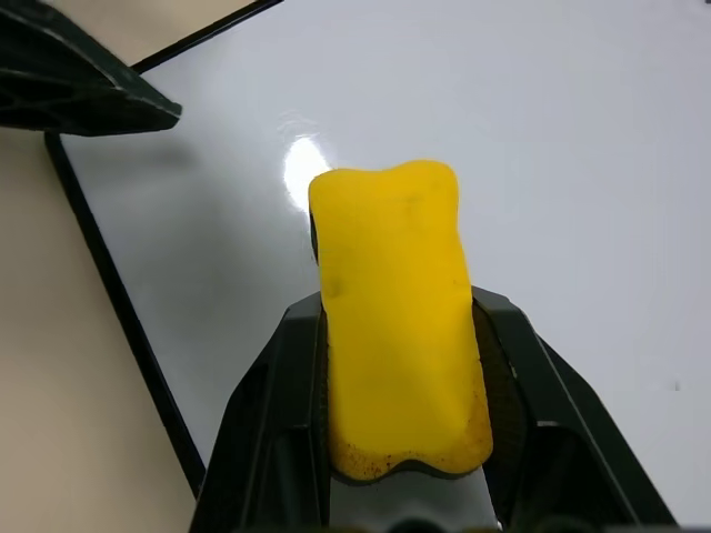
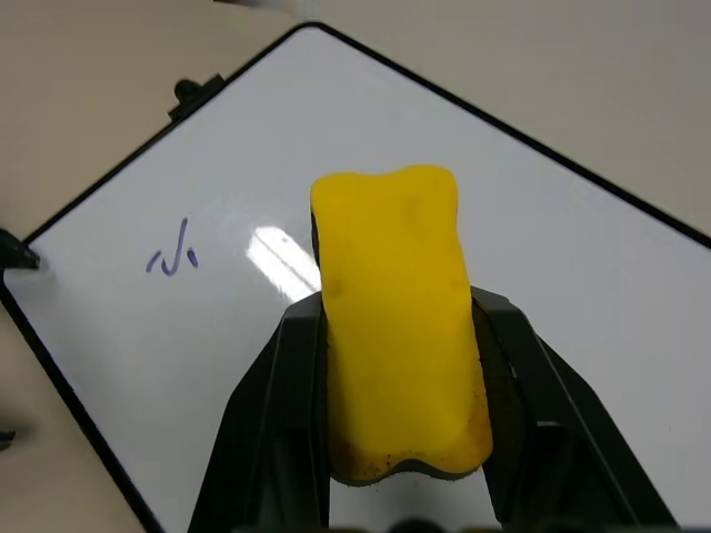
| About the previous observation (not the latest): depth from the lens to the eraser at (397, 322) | 0.079 m. |
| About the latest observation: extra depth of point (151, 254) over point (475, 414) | 0.100 m. |
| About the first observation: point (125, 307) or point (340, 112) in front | Point (125, 307). |
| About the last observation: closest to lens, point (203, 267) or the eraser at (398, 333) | The eraser at (398, 333). |
